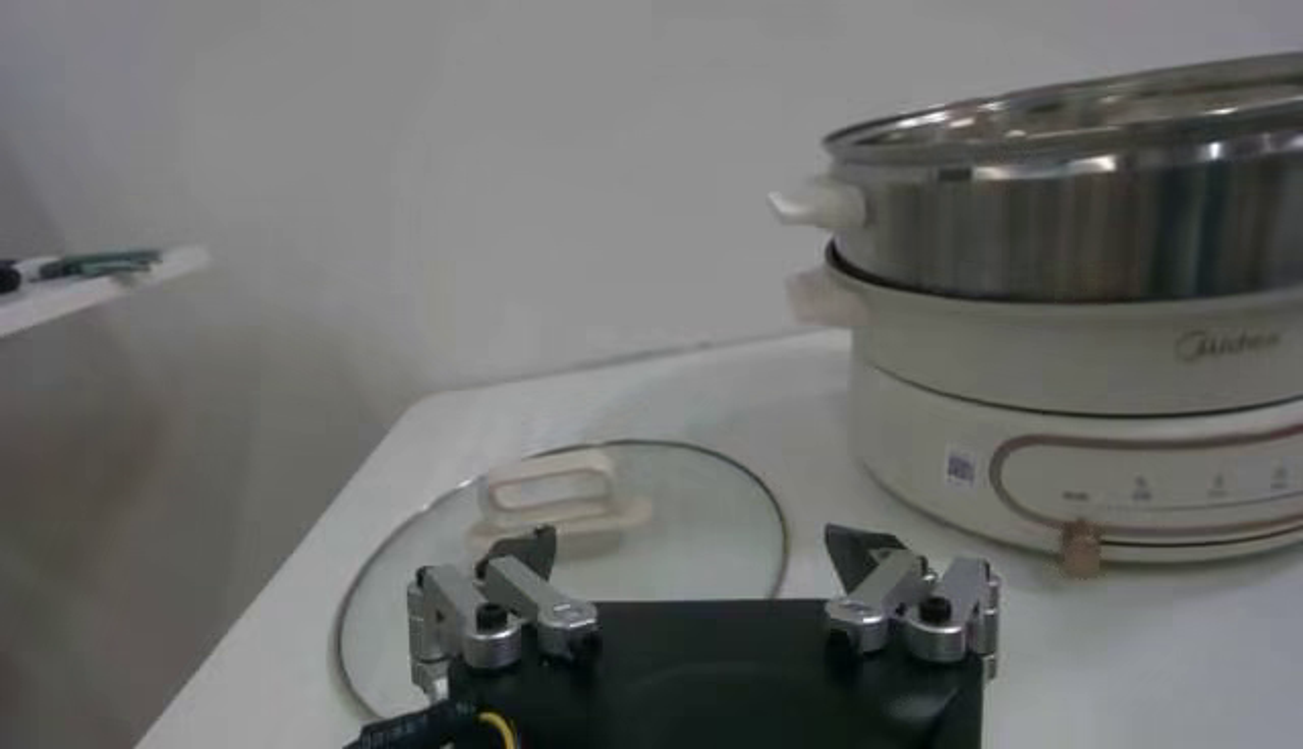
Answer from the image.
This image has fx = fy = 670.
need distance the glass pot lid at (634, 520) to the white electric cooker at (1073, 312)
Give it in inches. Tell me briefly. About 10.0 inches.
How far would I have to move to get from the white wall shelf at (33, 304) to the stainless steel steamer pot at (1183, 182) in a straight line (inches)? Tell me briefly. 25.4 inches
